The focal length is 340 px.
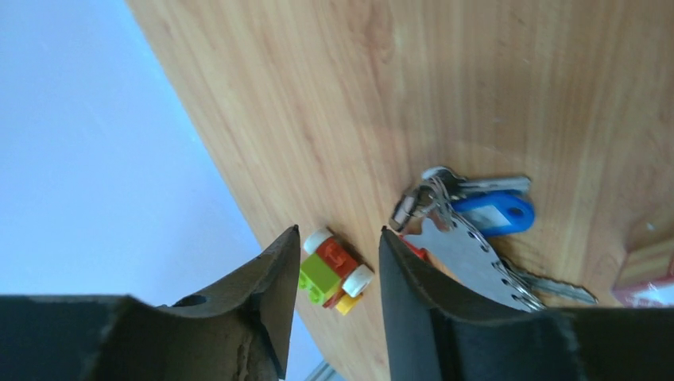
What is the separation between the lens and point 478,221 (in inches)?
6.21

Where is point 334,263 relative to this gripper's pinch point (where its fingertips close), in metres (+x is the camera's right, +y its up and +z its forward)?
(-0.006, -0.038, 0.128)

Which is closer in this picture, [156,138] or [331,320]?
[156,138]

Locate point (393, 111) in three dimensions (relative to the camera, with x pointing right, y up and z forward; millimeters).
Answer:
(24, 39, 164)

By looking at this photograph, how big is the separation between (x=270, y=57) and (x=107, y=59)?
0.279 m

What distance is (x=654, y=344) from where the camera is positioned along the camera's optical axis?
0.033 metres

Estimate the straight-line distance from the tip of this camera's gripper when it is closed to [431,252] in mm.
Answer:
71

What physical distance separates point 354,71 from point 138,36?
33.8 centimetres

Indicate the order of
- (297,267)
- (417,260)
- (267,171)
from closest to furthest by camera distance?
(417,260) < (297,267) < (267,171)

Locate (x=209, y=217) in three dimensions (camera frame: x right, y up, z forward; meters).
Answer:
(-0.200, -0.035, 0.513)

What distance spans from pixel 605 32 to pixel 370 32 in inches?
3.34

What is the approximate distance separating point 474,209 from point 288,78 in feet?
0.447

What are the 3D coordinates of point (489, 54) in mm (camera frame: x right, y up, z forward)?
(49, 47, 115)

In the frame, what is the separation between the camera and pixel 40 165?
36.6cm

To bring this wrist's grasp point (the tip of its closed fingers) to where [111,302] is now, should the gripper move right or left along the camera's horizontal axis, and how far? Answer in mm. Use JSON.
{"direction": "left", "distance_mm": 22}

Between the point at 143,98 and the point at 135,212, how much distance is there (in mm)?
147

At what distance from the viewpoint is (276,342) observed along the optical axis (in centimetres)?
8.9

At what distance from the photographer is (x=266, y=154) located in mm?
314

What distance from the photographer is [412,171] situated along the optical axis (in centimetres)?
17.9

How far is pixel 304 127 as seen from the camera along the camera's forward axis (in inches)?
9.26

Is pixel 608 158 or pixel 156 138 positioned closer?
pixel 608 158

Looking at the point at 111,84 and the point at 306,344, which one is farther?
the point at 306,344

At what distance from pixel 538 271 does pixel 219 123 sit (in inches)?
12.40

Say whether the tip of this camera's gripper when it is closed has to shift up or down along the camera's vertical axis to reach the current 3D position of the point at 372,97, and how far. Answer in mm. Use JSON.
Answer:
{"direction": "up", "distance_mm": 65}

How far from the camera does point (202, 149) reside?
1.557 ft

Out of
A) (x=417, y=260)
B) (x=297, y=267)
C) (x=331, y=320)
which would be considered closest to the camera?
(x=417, y=260)

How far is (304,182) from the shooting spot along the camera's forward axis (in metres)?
0.288
